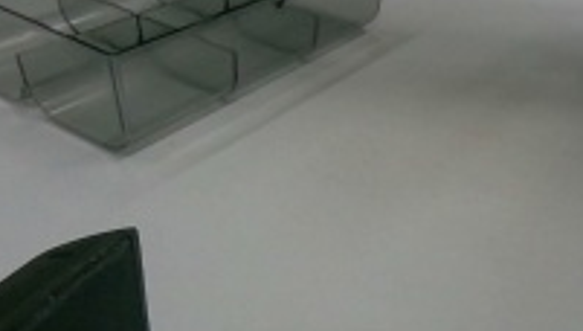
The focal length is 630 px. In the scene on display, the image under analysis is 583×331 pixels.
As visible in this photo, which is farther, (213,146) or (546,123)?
(546,123)

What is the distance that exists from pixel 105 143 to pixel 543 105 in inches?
8.18

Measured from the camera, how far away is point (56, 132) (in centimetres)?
28.3

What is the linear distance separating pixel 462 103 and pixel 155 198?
15.7cm

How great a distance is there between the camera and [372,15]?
0.379 metres

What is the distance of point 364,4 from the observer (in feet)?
1.198

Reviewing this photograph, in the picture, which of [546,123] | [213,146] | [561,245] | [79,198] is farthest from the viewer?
[546,123]

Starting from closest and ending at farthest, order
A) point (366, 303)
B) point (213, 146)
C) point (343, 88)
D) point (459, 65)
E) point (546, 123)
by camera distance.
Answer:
point (366, 303) < point (213, 146) < point (546, 123) < point (343, 88) < point (459, 65)

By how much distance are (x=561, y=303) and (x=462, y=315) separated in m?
0.036

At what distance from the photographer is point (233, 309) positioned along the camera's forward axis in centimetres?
19.9

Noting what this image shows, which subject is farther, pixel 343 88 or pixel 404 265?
pixel 343 88

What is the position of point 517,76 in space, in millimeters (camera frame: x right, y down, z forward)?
(124, -49, 338)

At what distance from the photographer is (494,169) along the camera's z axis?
26.3 centimetres

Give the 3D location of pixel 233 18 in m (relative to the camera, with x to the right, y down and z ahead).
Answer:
(-0.023, -0.061, 0.279)

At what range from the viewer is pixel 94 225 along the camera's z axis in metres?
0.234

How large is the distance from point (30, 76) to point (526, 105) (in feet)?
0.746

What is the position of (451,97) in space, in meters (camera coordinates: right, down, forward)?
(0.081, -0.035, 0.317)

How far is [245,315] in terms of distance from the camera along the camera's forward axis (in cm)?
19.7

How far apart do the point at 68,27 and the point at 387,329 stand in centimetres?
25.0

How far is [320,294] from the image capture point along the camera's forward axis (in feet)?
0.667

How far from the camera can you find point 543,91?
1.062ft

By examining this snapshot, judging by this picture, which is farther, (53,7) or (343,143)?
(53,7)

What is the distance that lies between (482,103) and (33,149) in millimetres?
203
